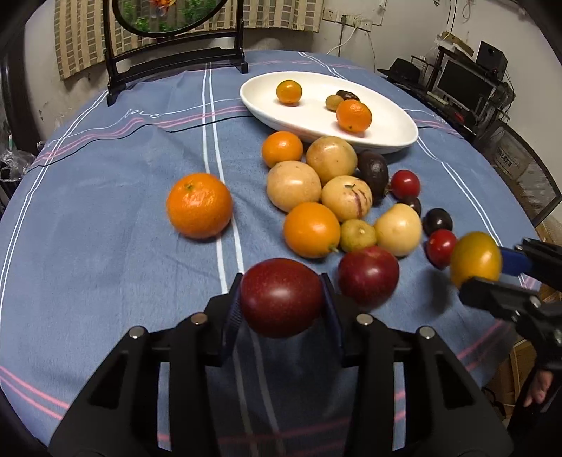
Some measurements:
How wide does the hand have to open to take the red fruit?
4.0 cm
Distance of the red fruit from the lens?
9.0 cm
